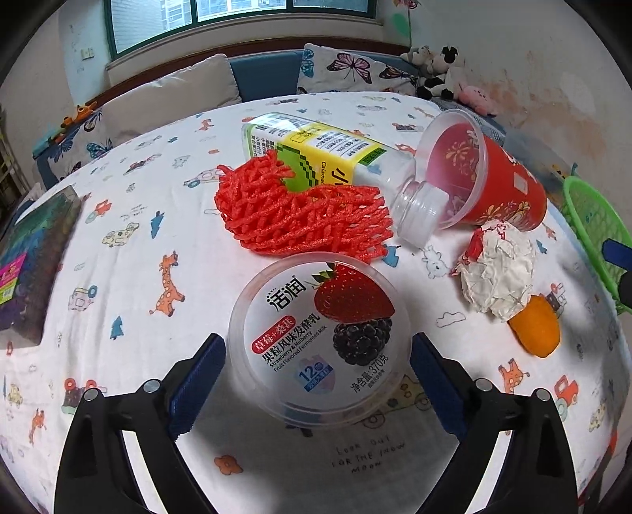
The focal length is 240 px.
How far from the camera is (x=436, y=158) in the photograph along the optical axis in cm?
17.3

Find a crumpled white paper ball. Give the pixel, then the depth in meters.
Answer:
(498, 277), 0.105 meters

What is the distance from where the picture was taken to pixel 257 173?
118 mm

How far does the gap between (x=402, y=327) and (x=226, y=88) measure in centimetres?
106.8

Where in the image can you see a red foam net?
(296, 218)

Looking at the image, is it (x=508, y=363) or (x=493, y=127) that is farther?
(x=493, y=127)

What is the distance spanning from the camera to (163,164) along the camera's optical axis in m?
0.235

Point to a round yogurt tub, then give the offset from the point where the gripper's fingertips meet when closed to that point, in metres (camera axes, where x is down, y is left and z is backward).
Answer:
(316, 340), offset (-0.003, -0.001, 0.025)

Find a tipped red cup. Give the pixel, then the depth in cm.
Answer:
(486, 178), 11.3 cm

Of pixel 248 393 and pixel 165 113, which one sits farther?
pixel 165 113

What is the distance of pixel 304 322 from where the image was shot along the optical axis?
0.110 meters

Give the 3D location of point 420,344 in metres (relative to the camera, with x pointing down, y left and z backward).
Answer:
(0.034, -0.047, -0.098)

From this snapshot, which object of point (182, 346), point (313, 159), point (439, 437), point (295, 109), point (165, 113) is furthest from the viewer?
point (165, 113)

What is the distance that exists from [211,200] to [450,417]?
0.214 meters

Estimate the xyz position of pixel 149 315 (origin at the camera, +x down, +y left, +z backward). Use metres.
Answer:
(0.030, 0.108, -0.130)

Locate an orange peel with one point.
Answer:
[535, 332]

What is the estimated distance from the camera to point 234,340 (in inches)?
4.17

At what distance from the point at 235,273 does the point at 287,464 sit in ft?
0.373

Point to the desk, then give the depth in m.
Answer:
[130,222], 0.181 m

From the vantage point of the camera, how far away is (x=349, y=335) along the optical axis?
10.7 cm

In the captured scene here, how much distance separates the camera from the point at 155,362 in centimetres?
11.2

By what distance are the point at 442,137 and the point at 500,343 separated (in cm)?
16.2

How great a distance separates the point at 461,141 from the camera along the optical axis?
0.481ft
